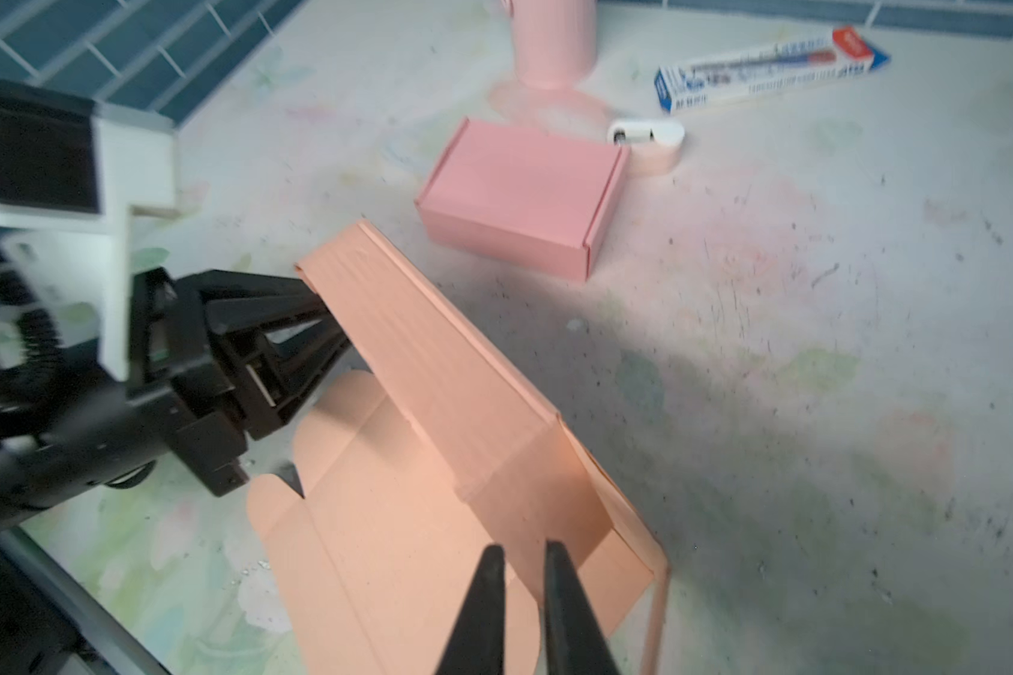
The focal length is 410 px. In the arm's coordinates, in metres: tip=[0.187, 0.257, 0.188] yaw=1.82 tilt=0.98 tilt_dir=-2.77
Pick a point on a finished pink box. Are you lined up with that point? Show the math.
Finished pink box: at (526, 198)
Where the gripper would land if lowered straight down: (538, 567)
Error right in the image ≈ -0.013 m
Error up in the image ≈ 0.242 m
Image right, in the arm's axes = (cos(yaw), sin(yaw)) = (cos(1.82), sin(1.82)) = (-0.247, 0.969)
Image up, in the arm's axes = (-sin(yaw), cos(yaw)) = (-0.969, -0.247)
Move = error right * image right + error up * image up = -0.013 * (-0.247, 0.969) + 0.242 * (-0.969, -0.247) = (-0.231, -0.072) m
Target = tip + move = (0.187, 0.257) + (-0.231, -0.072) = (-0.044, 0.185) m
Length of the move = sqrt((-0.231)^2 + (-0.072)^2) = 0.242 m
Lined up (within 0.02 m)? 0.242 >= 0.02, so no
